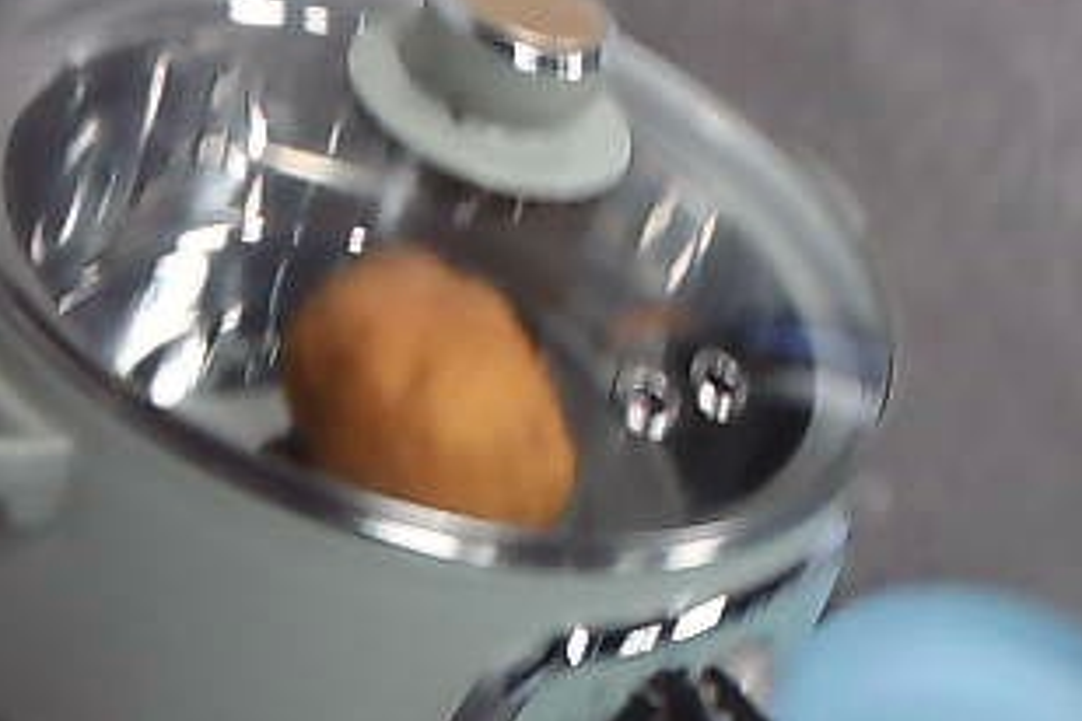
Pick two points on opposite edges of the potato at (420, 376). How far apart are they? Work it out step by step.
Actual span ≈ 7.6 cm
Endpoints: (289, 338), (568, 419)
Span in the image = sqrt((568 - 289)^2 + (419 - 338)^2) = 291 px
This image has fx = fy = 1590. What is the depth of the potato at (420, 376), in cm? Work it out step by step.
Distance = focal length * actual span / span in the image = 1590 * 7.6 / 291 = 41.5 cm
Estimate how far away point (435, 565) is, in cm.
30.7
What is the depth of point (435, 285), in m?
0.420
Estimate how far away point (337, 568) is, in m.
0.306
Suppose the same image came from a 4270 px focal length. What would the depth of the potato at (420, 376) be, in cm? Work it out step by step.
Distance = focal length * actual span / span in the image = 4270 * 7.6 / 291 = 111.5 cm
